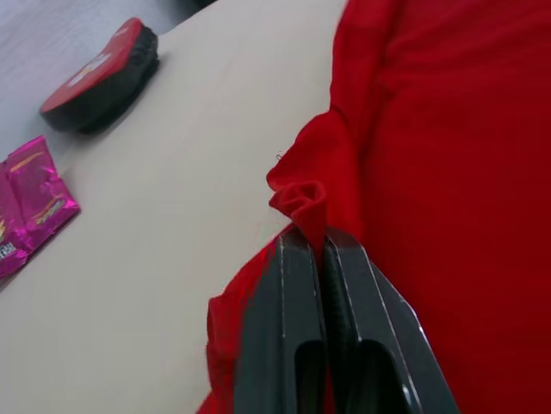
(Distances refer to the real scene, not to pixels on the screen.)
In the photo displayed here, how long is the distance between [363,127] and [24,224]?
0.357 metres

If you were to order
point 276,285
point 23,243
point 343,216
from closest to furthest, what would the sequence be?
1. point 276,285
2. point 343,216
3. point 23,243

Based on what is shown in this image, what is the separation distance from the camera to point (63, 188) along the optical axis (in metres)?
0.370

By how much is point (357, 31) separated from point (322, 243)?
0.174 metres

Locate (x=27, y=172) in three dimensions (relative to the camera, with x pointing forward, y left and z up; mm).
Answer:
(394, 293, 40)

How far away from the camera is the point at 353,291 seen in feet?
0.217

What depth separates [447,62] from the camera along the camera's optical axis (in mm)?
166

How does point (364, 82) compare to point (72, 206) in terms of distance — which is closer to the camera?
point (364, 82)

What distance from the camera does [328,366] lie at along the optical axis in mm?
63

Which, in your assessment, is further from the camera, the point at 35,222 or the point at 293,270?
the point at 35,222

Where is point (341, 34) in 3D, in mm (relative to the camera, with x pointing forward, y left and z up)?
(213, -41, 109)

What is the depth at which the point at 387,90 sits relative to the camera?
0.558 ft

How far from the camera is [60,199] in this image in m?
0.353

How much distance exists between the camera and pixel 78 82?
0.507 meters

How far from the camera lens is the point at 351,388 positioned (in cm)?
6.0

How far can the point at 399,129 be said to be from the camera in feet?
0.488

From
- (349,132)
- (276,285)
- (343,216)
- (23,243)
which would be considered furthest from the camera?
(23,243)

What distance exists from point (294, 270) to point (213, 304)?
0.195 ft

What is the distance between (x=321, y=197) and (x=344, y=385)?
1.68 inches

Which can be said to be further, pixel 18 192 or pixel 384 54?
pixel 18 192

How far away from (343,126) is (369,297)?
100 mm

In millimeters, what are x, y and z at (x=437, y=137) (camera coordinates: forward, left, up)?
(137, -66, 28)

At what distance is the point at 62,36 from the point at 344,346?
2.413 feet
